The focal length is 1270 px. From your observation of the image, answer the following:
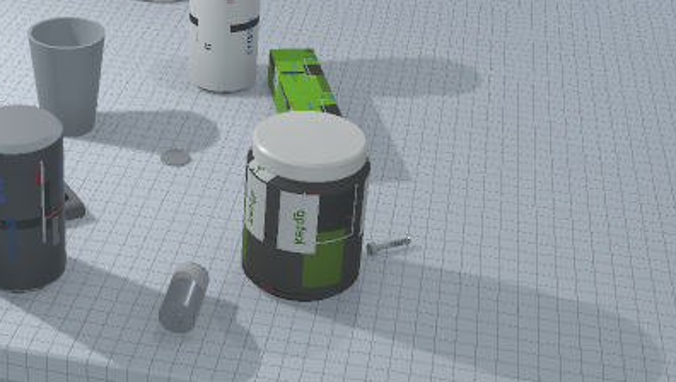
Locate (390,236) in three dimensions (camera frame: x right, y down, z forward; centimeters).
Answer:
(4.0, 3.5, 100.6)

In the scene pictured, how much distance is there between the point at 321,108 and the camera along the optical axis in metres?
1.10

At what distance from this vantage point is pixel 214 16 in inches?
45.02

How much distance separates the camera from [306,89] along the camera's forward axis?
1130mm

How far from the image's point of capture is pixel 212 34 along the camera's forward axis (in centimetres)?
115.3

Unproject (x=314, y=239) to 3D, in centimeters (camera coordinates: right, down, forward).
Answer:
(-1.6, 3.4, 88.9)

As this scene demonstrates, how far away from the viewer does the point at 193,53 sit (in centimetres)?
117.6

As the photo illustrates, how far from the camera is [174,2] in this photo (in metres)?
1.37

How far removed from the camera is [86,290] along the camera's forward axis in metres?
0.91

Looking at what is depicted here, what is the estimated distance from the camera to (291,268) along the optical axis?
90.1cm

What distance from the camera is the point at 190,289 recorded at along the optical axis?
2.891 feet

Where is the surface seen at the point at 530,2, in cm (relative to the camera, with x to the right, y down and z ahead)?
(21.4, -21.1, 144.1)
